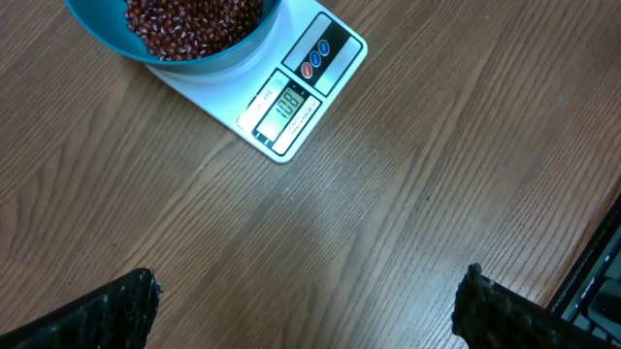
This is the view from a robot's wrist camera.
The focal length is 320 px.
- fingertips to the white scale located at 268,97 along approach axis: 232 millimeters
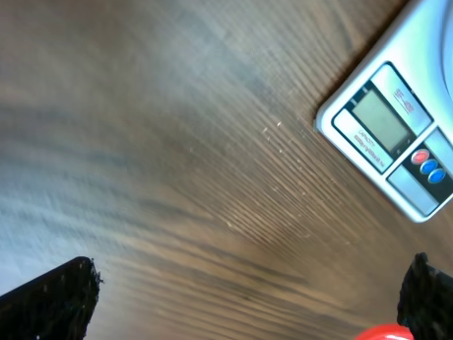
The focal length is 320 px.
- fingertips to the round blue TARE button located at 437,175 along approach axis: 159 millimeters
